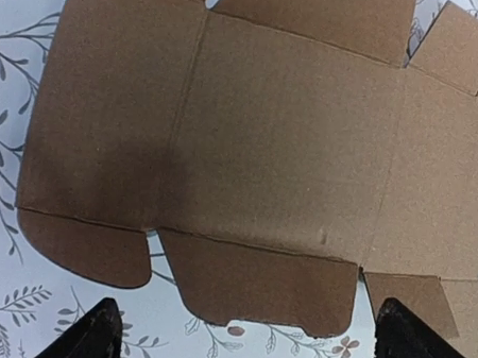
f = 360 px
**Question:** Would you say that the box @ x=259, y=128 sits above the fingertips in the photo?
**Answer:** yes

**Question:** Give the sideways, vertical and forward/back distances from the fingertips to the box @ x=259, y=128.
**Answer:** 0.004m right, 0.024m up, 0.083m forward

